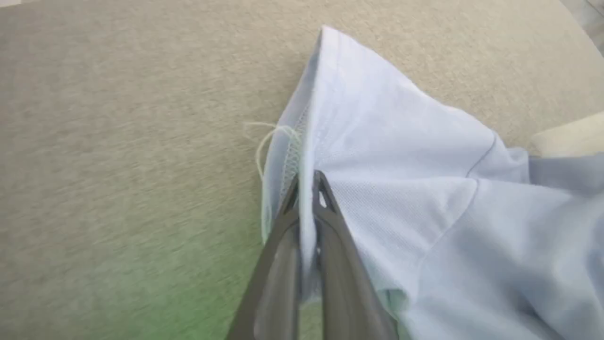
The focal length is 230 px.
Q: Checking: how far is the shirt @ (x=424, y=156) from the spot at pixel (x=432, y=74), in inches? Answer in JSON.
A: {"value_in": 2.3}
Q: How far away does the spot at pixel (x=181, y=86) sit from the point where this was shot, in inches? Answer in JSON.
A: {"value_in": 4.6}
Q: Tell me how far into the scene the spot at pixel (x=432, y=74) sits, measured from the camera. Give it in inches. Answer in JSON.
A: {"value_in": 6.5}
